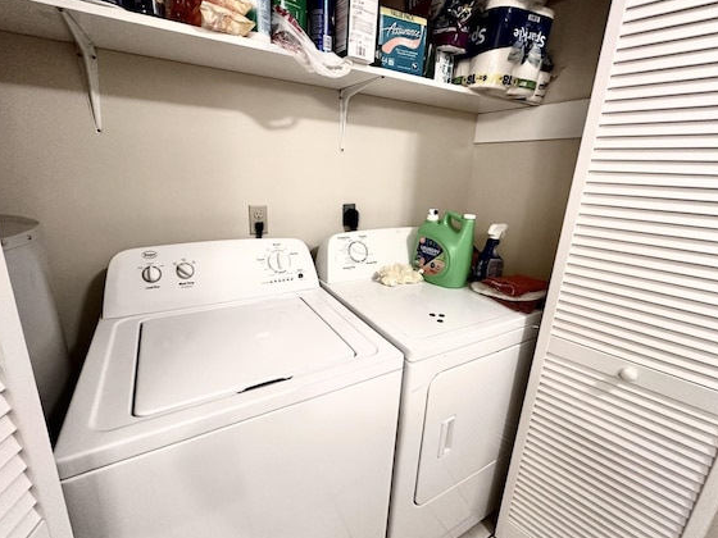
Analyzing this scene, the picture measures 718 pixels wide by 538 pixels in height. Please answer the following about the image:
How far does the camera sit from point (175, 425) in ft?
2.30

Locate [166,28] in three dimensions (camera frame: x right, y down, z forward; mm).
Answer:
(-519, -647, 885)

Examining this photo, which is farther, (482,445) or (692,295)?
(482,445)

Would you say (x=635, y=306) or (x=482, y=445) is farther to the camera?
(x=482, y=445)

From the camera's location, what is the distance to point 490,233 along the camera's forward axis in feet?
5.25

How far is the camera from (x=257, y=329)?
108cm

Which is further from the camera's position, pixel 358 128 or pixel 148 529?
pixel 358 128

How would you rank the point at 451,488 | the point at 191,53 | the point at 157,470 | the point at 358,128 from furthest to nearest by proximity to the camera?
1. the point at 358,128
2. the point at 451,488
3. the point at 191,53
4. the point at 157,470

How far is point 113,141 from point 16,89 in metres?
0.26

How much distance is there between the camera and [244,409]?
2.51 ft

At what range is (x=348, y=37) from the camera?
1086 millimetres

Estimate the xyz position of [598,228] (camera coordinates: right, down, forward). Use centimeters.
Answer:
(74, -13, 105)

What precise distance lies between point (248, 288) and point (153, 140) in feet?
2.09

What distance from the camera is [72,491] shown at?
0.63 metres

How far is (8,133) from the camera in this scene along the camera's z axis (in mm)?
1016

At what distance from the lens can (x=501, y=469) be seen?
1.54 meters

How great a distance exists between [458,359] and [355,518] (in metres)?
0.59

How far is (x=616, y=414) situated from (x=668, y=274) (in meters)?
0.48

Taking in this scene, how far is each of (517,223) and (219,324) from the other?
154 centimetres

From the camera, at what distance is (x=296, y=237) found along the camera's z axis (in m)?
1.60

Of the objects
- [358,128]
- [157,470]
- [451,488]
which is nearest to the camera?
[157,470]

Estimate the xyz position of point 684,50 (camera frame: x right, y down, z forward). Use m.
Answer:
(0.82, -0.55, 0.85)

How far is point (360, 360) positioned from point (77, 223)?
109 centimetres
